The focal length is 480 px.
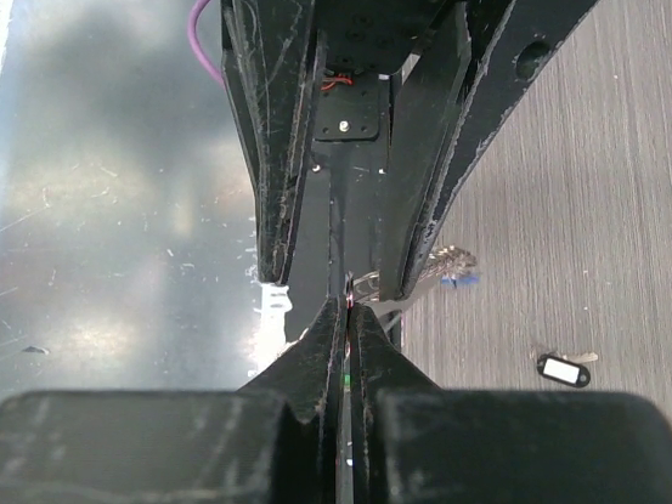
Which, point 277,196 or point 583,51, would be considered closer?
point 277,196

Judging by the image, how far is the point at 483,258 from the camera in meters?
0.454

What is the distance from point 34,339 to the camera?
0.510m

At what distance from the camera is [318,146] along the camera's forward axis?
0.496m

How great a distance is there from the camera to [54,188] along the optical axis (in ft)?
1.765

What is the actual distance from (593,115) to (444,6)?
0.409m

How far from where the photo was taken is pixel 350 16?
0.443 feet

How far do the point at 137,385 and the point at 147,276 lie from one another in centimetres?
11.1

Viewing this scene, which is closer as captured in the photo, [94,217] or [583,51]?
[583,51]

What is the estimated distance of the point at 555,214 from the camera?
450 millimetres

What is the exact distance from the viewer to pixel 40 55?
57.4 centimetres

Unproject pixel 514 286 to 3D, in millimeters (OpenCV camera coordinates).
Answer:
(170, 32, 444)

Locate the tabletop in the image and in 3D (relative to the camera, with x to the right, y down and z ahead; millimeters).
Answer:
(648, 207), at (297, -43, 437)

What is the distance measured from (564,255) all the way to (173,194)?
1.320 ft

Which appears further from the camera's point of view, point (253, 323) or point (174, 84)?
point (174, 84)

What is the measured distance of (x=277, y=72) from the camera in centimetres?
10.7

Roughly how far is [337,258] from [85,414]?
441mm

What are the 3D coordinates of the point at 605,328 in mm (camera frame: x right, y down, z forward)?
(248, 71, 425)
